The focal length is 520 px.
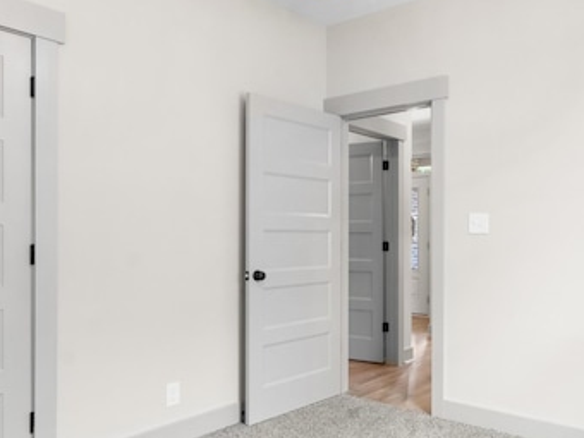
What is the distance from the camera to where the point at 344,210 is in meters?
3.75

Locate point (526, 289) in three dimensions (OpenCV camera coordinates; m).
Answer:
(1.31, 0.39, 2.74)

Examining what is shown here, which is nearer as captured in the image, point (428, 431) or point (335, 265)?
point (428, 431)

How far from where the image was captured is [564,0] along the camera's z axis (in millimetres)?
2661

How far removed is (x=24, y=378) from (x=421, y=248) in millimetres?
6043

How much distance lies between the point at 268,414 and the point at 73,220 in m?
1.58

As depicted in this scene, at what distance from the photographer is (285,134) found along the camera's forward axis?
3.39m

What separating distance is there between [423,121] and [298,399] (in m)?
4.20

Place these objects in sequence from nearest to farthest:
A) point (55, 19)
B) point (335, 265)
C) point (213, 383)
point (55, 19)
point (213, 383)
point (335, 265)

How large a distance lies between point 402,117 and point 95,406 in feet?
10.7

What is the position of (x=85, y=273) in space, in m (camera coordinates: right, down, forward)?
(-0.93, 0.26, 2.63)

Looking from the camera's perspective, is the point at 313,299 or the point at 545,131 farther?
the point at 313,299

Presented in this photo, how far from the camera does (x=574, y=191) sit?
257 centimetres

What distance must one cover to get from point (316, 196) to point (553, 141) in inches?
61.3

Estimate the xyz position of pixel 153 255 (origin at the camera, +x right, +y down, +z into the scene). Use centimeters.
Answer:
(-69, 19, 286)

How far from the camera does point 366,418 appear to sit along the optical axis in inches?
124

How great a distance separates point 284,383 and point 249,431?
1.28ft

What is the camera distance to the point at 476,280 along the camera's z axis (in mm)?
2947

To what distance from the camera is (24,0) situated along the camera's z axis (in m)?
2.49

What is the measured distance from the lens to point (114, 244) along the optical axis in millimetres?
2725

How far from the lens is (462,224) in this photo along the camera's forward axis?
3.02m

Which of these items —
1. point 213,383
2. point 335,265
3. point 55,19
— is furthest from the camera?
point 335,265

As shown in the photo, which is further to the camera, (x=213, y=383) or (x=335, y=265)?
(x=335, y=265)
